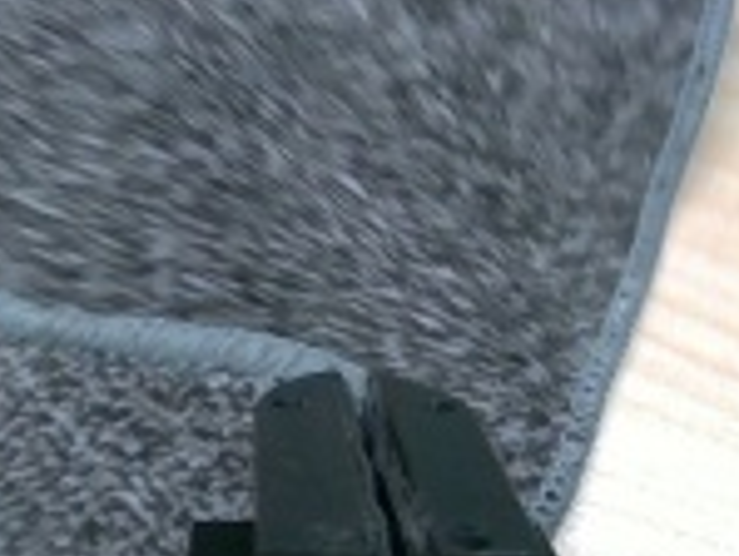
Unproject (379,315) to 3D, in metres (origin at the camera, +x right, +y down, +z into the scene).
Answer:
(0.001, 0.006, 0.170)

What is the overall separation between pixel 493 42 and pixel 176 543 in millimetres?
110

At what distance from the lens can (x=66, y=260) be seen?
0.171 m

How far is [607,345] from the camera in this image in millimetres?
171

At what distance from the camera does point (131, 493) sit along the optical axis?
0.144 m

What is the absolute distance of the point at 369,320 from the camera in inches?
6.65

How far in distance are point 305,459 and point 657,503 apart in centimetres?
8.4

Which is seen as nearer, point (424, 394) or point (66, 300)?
point (424, 394)

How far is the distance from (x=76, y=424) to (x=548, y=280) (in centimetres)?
7.7

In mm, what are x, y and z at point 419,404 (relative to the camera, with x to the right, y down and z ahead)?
(5, 12, 104)

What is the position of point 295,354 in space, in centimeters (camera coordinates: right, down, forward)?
(-1.2, 1.2, 16.4)

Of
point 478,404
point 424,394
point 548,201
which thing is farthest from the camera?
point 548,201

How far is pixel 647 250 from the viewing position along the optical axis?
18.2 cm

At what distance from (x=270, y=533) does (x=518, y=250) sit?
0.108m

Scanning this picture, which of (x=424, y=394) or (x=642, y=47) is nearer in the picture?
(x=424, y=394)

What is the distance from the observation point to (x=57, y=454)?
149 millimetres

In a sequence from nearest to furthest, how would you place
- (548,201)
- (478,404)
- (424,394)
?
1. (424,394)
2. (478,404)
3. (548,201)

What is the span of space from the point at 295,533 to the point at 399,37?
138 millimetres

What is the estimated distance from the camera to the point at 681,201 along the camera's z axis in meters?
0.191

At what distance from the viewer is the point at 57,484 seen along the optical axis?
0.476 feet

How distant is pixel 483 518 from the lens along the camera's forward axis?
81mm

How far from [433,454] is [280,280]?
8.4 cm
